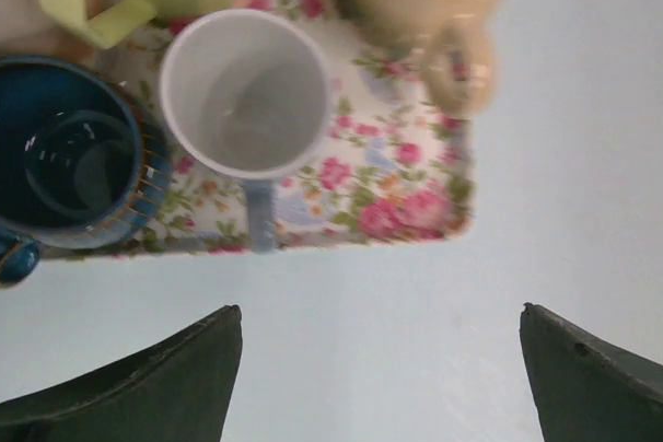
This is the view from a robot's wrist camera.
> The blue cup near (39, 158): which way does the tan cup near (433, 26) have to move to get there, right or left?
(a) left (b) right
a
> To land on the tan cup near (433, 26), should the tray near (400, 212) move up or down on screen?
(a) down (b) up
b
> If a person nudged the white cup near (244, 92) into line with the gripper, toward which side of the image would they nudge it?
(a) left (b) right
b
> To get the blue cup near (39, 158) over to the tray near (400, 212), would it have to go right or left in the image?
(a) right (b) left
a
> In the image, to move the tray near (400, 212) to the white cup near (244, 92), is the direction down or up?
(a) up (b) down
a
